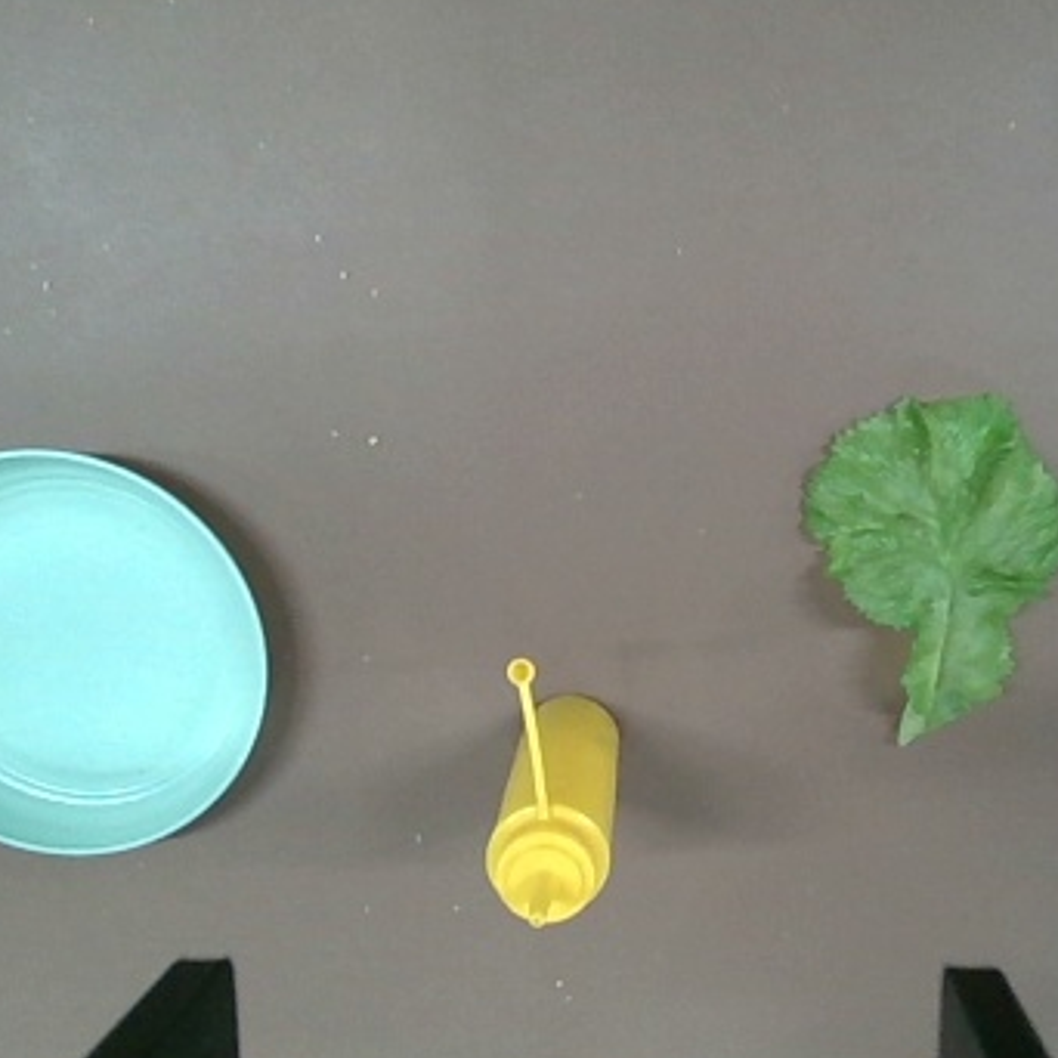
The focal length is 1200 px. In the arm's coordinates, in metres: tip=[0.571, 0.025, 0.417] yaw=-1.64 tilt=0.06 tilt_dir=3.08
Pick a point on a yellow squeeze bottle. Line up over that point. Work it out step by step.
Yellow squeeze bottle: at (558, 808)
Going straight down, the gripper lands at: (647, 532)
Offset right in the picture ≈ -0.033 m
Offset up in the picture ≈ -0.086 m
Picture right, in the arm's axes = (cos(yaw), sin(yaw)) = (cos(-1.64), sin(-1.64)) = (-0.069, -0.998)
Picture up, in the arm's axes = (-sin(yaw), cos(yaw)) = (0.998, -0.069)
Move = offset right × picture right + offset up × picture up = -0.033 × (-0.069, -0.998) + (-0.086) × (0.998, -0.069) = (-0.084, 0.039) m
Target = tip + move = (0.571, 0.025) + (-0.084, 0.039) = (0.487, 0.064) m
Distance to move = √((-0.084)² + 0.039²) = 0.093 m
Already lined up (within 0.02 m)? 0.093 ≥ 0.02, so no
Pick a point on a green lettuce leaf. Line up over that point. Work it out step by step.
Green lettuce leaf: at (935, 515)
Going straight down, the gripper lands at: (647, 532)
Offset right in the picture ≈ 0.137 m
Offset up in the picture ≈ 0.009 m
Picture right, in the arm's axes = (cos(yaw), sin(yaw)) = (cos(-1.64), sin(-1.64)) = (-0.069, -0.998)
Picture up, in the arm's axes = (-sin(yaw), cos(yaw)) = (0.998, -0.069)
Move = offset right × picture right + offset up × picture up = 0.137 × (-0.069, -0.998) + 0.009 × (0.998, -0.069) = (0.000, -0.137) m
Target = tip + move = (0.571, 0.025) + (0.000, -0.137) = (0.571, -0.112) m
Distance to move = √(0.000² + (-0.137)²) = 0.137 m
Already lined up (within 0.02 m)? 0.137 ≥ 0.02, so no
